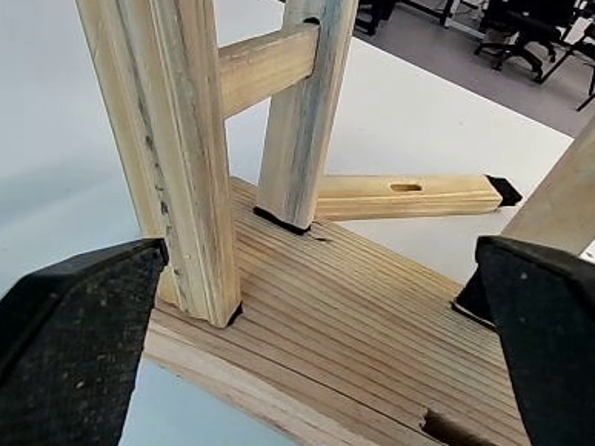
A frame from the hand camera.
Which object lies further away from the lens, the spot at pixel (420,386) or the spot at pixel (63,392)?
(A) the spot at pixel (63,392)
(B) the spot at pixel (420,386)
B
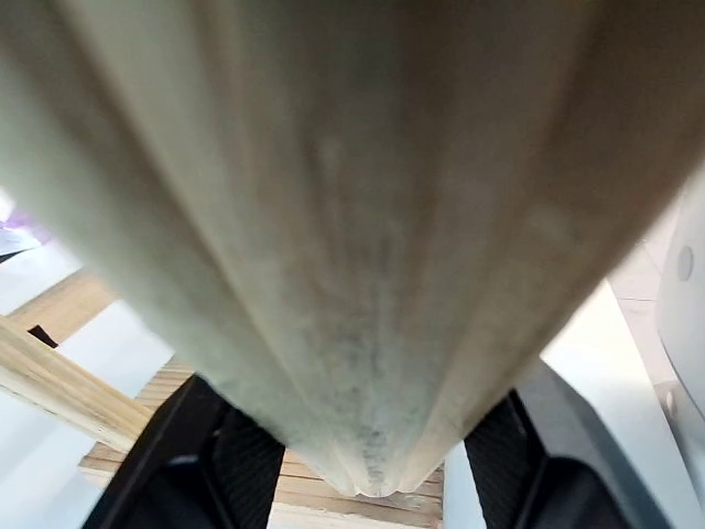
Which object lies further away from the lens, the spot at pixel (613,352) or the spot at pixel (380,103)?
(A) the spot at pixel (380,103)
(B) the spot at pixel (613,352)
B
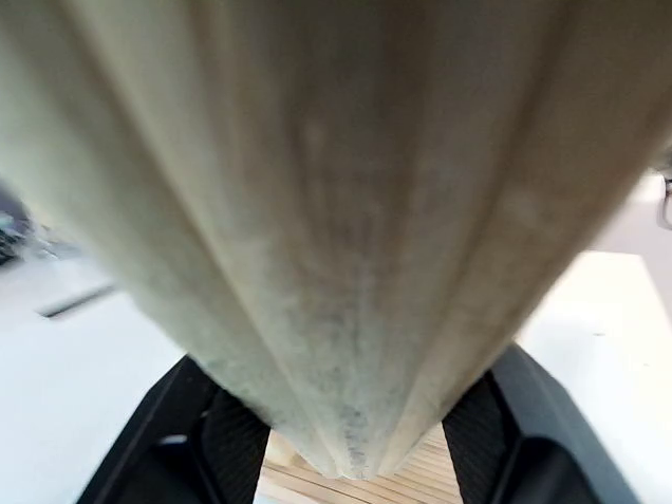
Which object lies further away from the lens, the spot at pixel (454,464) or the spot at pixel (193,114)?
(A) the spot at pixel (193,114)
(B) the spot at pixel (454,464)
B
